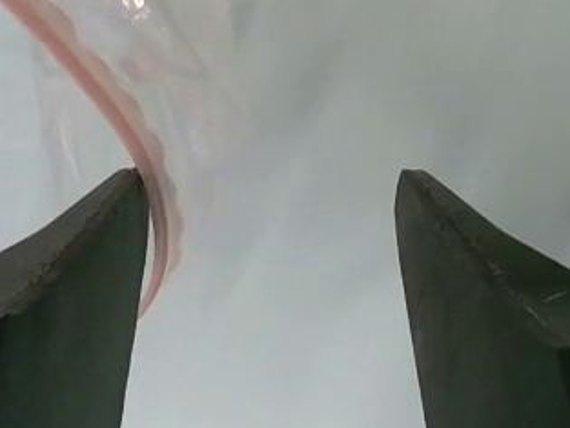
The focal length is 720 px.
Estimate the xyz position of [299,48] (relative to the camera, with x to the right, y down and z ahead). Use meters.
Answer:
(0.008, -0.081, 0.332)

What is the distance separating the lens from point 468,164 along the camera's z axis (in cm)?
27.4

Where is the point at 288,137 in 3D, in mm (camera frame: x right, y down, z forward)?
(3, -39, 330)

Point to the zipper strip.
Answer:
(106, 106)

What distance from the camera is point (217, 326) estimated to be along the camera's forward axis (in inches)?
13.27

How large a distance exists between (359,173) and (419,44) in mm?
59

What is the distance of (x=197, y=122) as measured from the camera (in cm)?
34.3

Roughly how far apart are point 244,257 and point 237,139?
0.057m

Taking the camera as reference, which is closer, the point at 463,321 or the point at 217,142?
the point at 463,321

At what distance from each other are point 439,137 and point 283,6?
0.366 feet

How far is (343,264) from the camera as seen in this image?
0.307 metres

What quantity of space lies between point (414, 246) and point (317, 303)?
7.37 inches

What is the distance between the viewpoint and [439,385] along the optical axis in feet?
0.367

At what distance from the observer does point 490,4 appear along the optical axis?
27.5 centimetres

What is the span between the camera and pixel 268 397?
0.319m

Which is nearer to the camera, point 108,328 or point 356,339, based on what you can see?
point 108,328

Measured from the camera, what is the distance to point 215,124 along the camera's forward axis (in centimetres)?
34.4
